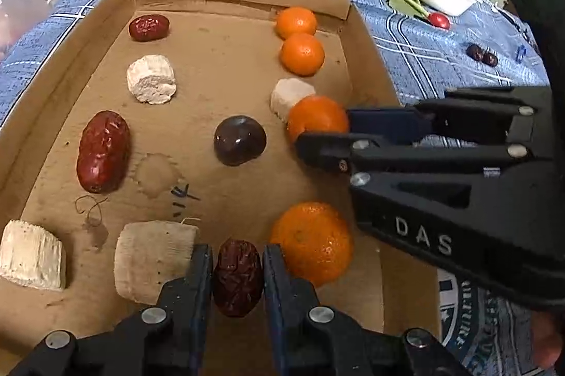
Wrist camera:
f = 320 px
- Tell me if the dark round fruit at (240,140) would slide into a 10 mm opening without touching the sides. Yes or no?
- no
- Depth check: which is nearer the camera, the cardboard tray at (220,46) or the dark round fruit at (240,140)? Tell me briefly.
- The dark round fruit sits closer.
